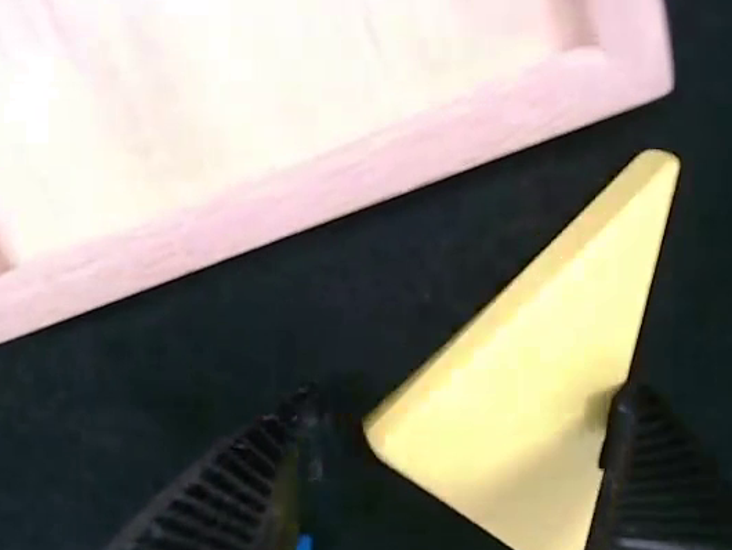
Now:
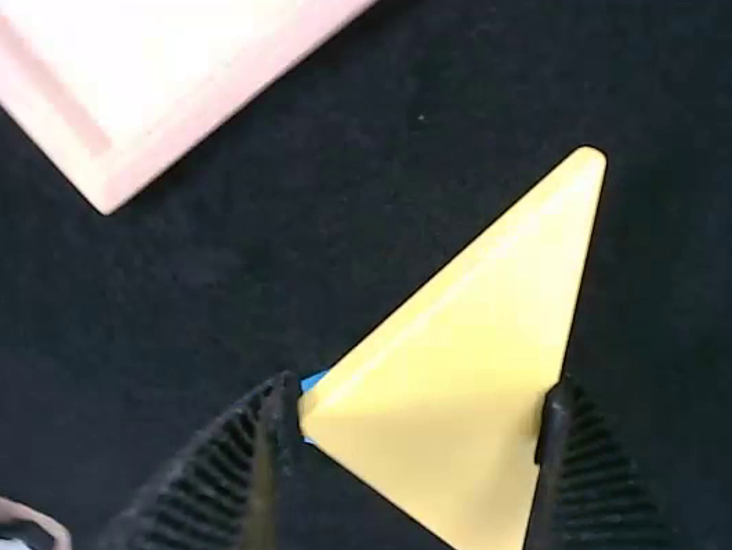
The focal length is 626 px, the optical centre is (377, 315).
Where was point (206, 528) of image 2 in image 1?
on the gripper
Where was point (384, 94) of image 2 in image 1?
[394, 280]
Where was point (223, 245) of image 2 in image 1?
[140, 408]
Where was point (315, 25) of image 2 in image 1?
[333, 192]
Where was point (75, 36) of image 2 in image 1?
out of view
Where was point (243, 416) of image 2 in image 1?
on the gripper
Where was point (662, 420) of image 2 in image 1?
out of view
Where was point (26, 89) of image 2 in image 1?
out of view
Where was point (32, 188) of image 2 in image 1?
out of view
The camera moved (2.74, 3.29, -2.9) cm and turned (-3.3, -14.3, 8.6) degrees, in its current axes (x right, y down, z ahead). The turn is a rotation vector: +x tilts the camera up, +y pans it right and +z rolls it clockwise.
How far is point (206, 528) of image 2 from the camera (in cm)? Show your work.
Match in image 1: it moves with the camera, so can't triangulate
Depth by eye: about 9.0 cm
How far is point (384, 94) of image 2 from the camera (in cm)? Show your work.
Match in image 1: (394, 280)
Lens distortion: small
Without the rotation = (394, 280) rotated by (3.3, 14.3, -8.6) degrees = (546, 227)
Disparity in x = 546 - 384 = 162 px
Pixels from centre = 546 - 377 = 169 px
Depth = (focal length * move right - pixels from centre * move ahead) / disparity = (626 * 2.74 - 169 * (-2.9)) / 162 = (1715.24 - (-490.1)) / 162 = 2205.34 / 162 = 13.6 cm
